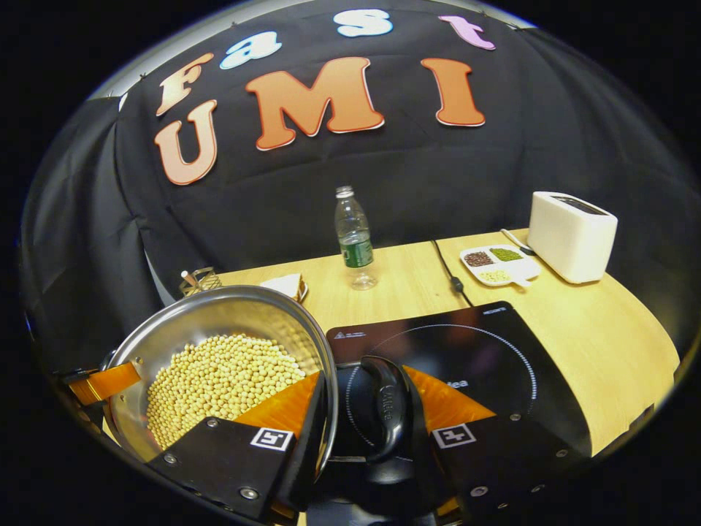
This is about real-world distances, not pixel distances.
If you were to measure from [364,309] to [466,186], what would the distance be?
502 mm

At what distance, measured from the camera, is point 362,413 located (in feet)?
0.56

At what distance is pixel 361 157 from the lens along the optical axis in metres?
0.57

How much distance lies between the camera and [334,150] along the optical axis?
56.3 cm

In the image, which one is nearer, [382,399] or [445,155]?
[382,399]

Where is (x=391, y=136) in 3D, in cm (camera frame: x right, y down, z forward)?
(10.6, -38.3, 53.6)

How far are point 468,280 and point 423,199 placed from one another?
32.0cm

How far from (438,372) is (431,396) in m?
0.14

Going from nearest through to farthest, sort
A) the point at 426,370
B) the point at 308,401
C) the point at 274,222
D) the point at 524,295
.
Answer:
the point at 308,401
the point at 426,370
the point at 524,295
the point at 274,222

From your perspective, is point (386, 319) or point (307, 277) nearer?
point (386, 319)

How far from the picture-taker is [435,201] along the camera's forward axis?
624 millimetres

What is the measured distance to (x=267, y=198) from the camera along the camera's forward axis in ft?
2.09

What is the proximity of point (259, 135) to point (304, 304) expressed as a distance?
1.765 feet

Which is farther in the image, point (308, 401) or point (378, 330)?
point (378, 330)

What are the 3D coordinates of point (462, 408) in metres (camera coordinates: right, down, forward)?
(0.049, 0.073, 0.076)

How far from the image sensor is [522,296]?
333mm

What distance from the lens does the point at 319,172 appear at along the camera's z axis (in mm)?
596

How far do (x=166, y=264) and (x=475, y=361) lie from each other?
1066mm

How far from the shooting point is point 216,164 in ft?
1.89

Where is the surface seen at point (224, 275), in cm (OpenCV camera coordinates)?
(-44.6, 4.8, 74.3)

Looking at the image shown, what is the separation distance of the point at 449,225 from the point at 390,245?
196mm

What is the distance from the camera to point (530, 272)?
0.37m

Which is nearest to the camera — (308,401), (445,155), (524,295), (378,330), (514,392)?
(308,401)
